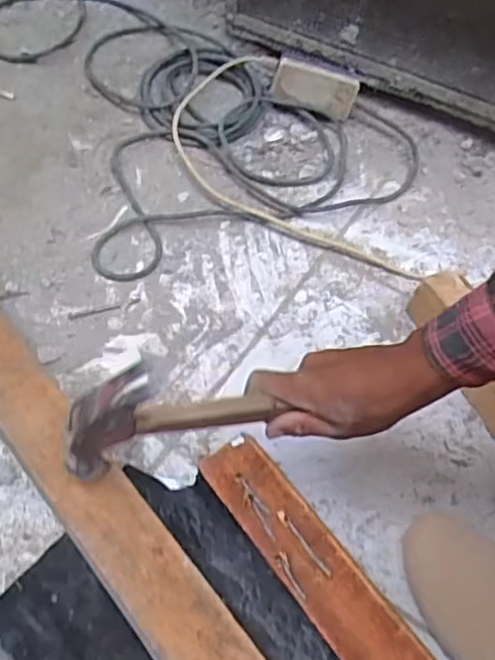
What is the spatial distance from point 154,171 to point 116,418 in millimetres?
444

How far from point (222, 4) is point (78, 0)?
0.709 ft

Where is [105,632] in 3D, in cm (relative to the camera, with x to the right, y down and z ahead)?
(-10.7, 22.6, 47.8)

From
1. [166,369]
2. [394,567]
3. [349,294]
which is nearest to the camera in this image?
[394,567]

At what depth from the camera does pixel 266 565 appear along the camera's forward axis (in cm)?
55.1

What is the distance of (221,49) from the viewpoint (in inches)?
36.08

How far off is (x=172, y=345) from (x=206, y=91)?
42.0 centimetres

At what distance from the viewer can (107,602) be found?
1.625 feet

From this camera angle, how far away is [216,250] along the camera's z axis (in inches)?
29.01

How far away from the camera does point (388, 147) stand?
867 millimetres

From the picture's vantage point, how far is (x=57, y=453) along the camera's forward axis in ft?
1.670

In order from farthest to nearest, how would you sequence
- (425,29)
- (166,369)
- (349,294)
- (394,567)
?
1. (425,29)
2. (349,294)
3. (166,369)
4. (394,567)

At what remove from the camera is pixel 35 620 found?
45.4 centimetres

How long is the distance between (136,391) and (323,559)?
21.5 cm

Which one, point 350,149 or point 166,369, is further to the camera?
point 350,149

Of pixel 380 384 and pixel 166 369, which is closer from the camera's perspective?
pixel 380 384

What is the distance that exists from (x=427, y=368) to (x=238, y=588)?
0.789 ft

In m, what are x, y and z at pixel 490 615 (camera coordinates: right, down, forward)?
(0.189, 0.222, 0.516)

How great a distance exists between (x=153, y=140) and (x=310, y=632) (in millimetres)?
601

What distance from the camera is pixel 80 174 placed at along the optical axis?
769 mm

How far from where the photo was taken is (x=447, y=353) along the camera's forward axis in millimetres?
447

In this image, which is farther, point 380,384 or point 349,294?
point 349,294

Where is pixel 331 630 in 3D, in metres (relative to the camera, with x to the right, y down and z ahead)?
(0.063, 0.226, 0.492)
